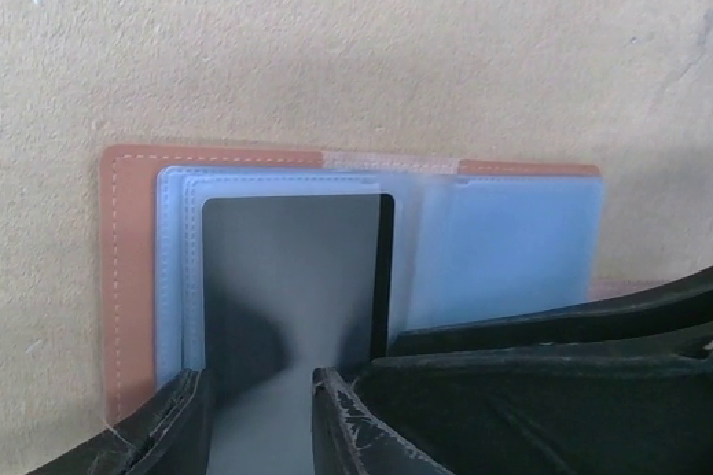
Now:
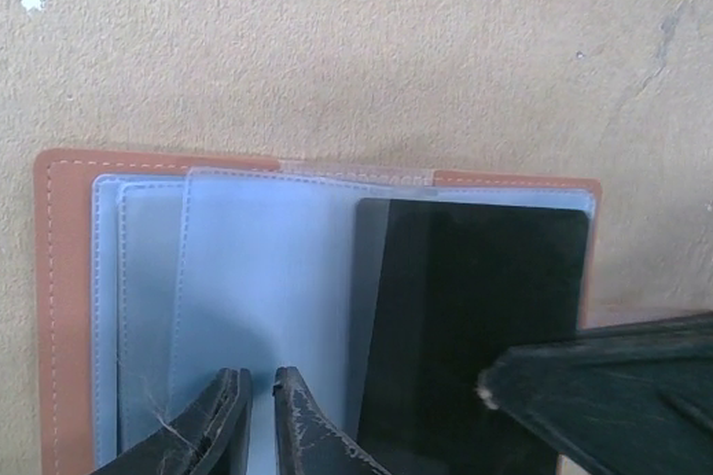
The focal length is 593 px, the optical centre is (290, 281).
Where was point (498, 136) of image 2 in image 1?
[561, 112]
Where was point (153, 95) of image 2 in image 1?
[276, 59]
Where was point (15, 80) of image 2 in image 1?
[160, 39]
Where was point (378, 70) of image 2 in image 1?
[466, 46]
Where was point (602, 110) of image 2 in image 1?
[648, 92]
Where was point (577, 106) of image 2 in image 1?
[628, 87]
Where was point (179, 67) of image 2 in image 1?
[300, 35]
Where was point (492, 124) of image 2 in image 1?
[557, 100]
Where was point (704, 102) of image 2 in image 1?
out of view
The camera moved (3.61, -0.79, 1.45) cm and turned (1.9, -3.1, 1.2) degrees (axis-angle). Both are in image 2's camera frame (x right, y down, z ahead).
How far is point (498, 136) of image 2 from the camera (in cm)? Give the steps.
Same point in image 1: (561, 112)
Lens distortion: small
Corrected for the turn = (561, 112) rotated by (-1.9, 3.1, -1.2) degrees = (595, 123)
Parallax in x = 595 - 498 = 97 px
Pixels from centre = 595 - 290 = 305 px
Depth = (focal length * move right - pixels from centre * move ahead) / parallax = (593 * 3.61 - 305 * 1.45) / 97 = (2140.73 - 442.25) / 97 = 1698.48 / 97 = 17.5 cm
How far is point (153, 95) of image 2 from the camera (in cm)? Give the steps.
Same point in image 1: (276, 59)
Lens distortion: small
Corrected for the turn = (276, 59) rotated by (-1.9, 3.1, -1.2) degrees = (304, 81)
Parallax in x = 304 - 153 = 151 px
Pixels from centre = 304 - 290 = 14 px
Depth = (focal length * move right - pixels from centre * move ahead) / parallax = (593 * 3.61 - 14 * 1.45) / 151 = (2140.73 - 20.3) / 151 = 2120.43 / 151 = 14.0 cm
